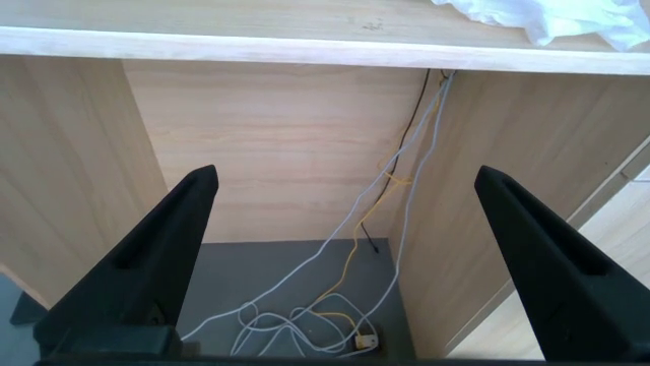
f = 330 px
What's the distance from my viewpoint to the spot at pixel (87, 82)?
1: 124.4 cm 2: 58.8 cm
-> 2
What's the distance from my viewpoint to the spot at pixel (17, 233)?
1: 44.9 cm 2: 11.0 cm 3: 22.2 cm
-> 1
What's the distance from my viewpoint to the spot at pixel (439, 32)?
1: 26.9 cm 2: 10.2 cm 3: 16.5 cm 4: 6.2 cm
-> 1
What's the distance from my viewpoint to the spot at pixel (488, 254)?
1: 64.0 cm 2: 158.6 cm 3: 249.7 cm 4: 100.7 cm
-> 1
